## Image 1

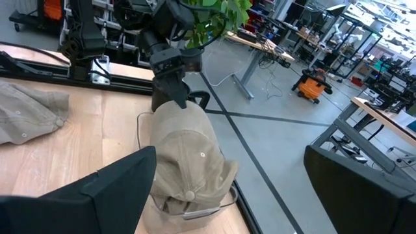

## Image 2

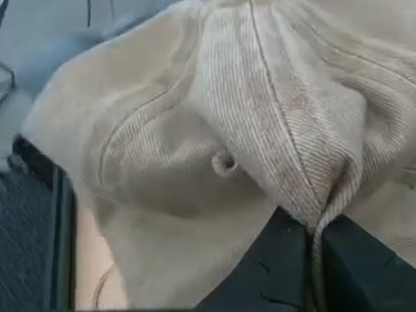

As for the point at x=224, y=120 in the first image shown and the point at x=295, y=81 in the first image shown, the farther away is the point at x=295, y=81 in the first image shown.
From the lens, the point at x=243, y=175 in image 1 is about 1.79 meters away.
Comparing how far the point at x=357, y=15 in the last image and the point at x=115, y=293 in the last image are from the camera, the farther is the point at x=115, y=293 in the last image.
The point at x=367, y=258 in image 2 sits 0.07 meters from the camera.
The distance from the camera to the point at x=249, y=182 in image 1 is 1.75 meters.
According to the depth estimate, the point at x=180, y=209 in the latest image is 0.12 meters from the camera.
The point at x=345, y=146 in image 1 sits 2.47 meters from the camera.
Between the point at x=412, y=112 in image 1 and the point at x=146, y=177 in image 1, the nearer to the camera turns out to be the point at x=146, y=177 in image 1.
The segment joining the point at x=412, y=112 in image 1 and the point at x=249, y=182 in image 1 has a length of 1.63 meters.
